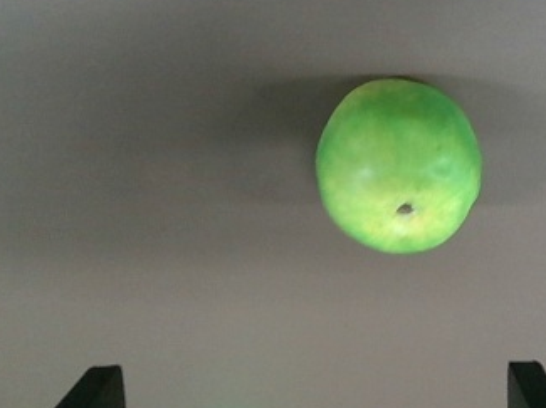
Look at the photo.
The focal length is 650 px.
How far apart sideways are the gripper tips and the round bright green apple, and in what direction? Reply in plain English.
About 2.9 centimetres right.

How far forward of the tool tip is the round bright green apple, along the tool axis? Reply in plain English.
12.8 centimetres.

Is the round bright green apple higher or lower than the gripper's aim point in the wrist camera, and by what distance? Reply in plain English.
Shift 3.5 centimetres up to line up.

